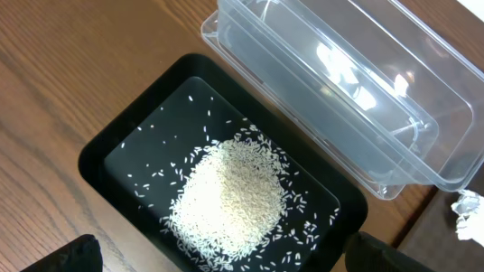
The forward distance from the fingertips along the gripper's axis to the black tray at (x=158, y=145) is 9.3 inches.
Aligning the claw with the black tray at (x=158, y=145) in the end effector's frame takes 2.9 inches left and 3.1 inches down.
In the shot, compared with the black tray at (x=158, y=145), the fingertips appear lower.
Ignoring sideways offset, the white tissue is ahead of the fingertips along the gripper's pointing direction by 7.8 inches.
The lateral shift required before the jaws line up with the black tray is 2.9 inches left.
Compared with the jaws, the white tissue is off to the right.
